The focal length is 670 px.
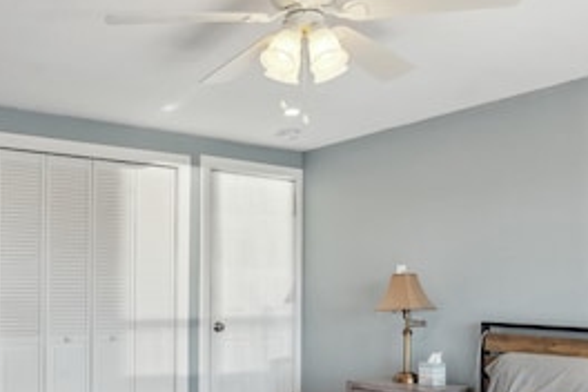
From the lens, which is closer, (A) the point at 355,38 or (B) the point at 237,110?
(A) the point at 355,38

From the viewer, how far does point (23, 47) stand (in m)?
3.16

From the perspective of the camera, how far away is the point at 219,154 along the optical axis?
517 cm

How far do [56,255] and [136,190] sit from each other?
0.75 metres

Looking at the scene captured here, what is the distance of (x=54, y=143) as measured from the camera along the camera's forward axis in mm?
4339

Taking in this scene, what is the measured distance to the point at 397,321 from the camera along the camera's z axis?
4730 millimetres

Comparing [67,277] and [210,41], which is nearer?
[210,41]

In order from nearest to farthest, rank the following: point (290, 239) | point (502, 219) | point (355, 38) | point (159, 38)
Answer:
point (355, 38) → point (159, 38) → point (502, 219) → point (290, 239)

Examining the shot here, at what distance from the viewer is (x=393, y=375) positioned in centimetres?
466

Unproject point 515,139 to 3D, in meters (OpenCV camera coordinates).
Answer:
(1.27, -0.30, 4.22)

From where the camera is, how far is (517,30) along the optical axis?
318cm

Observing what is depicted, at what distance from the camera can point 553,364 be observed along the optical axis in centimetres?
360

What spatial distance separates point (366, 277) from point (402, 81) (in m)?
1.69

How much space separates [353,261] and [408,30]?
93.4 inches

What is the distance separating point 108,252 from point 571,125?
9.62ft

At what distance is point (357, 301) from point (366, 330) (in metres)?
0.24

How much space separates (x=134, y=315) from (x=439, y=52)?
2.63m

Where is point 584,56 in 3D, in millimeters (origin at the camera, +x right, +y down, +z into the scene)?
(1377, -642, 3565)

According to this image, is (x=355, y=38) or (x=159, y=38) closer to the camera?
(x=355, y=38)

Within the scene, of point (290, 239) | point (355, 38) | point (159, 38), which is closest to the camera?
point (355, 38)

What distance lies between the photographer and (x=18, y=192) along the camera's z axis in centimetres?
417

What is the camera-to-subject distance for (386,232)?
491cm

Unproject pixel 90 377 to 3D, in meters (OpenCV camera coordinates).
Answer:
(-1.40, 1.24, 4.33)
